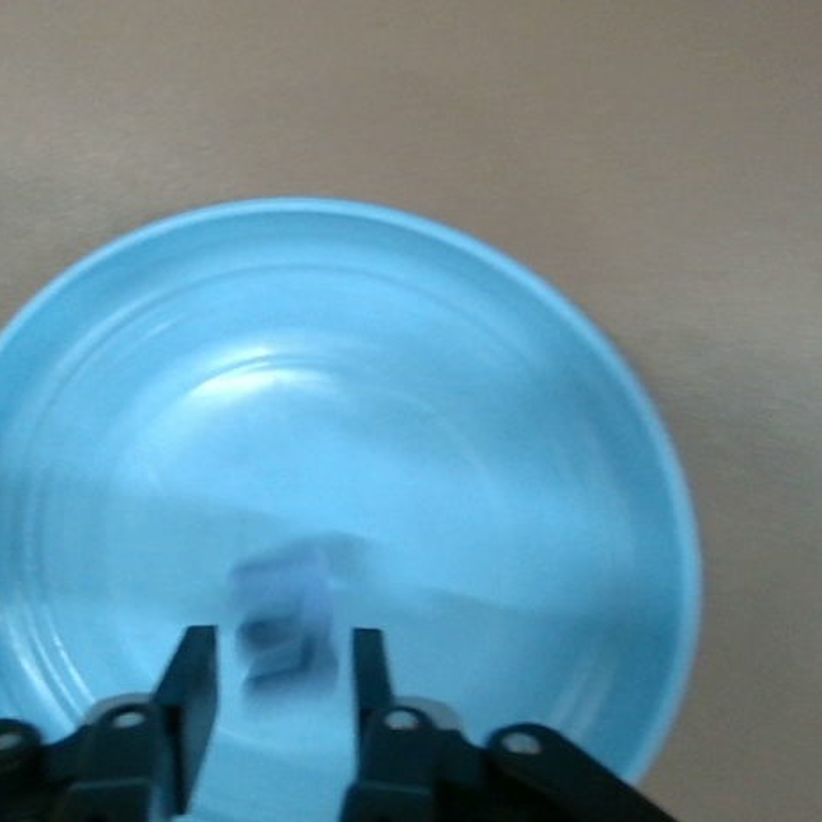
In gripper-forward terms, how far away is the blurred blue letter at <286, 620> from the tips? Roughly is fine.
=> about 0.04 meters
